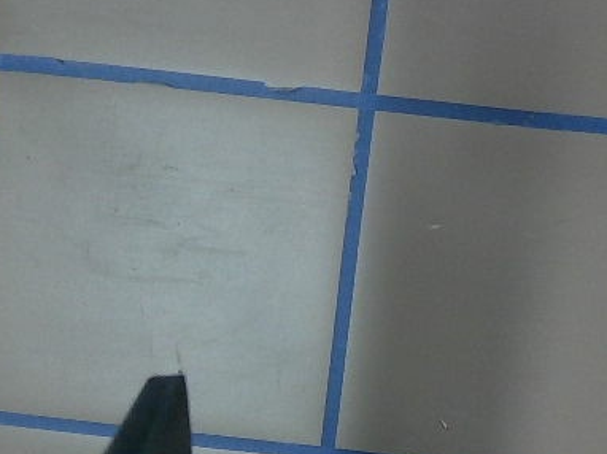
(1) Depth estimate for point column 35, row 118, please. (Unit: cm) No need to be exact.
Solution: Approximately 47 centimeters.
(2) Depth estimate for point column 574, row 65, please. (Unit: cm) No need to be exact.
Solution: Approximately 44 centimeters.
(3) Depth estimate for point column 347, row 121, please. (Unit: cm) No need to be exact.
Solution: Approximately 46 centimeters.
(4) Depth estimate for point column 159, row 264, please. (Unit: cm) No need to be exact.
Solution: Approximately 49 centimeters.
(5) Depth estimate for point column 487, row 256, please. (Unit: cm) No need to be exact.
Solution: Approximately 46 centimeters.
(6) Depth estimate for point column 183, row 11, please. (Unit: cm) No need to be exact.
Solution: Approximately 45 centimeters.
